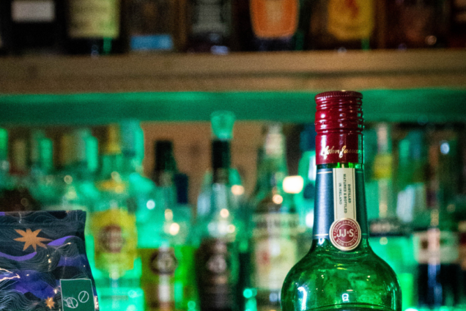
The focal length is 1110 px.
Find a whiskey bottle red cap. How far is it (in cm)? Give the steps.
Position in the image: (338, 127)
Edges: (337, 162), (340, 90)
Apparent size = sqrt((340 - 337)^2 + (162 - 90)^2) = 72 px
Real size ≈ 4.5 cm
Depth = focal length * real size / apparent size = 1110 * 4.5 / 72 = 69.4 cm
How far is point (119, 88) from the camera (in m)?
0.952
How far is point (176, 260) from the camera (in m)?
1.010
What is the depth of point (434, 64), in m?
0.949
